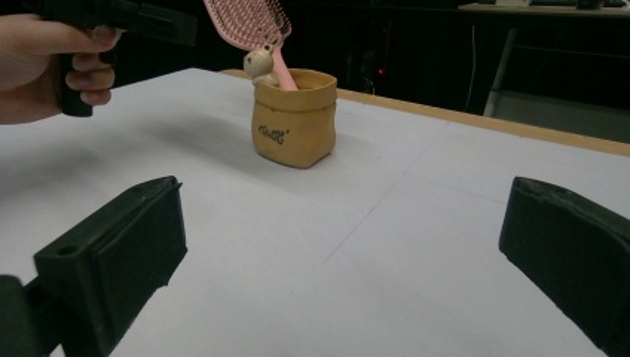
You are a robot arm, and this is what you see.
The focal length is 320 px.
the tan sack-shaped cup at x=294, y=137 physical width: 77 mm.
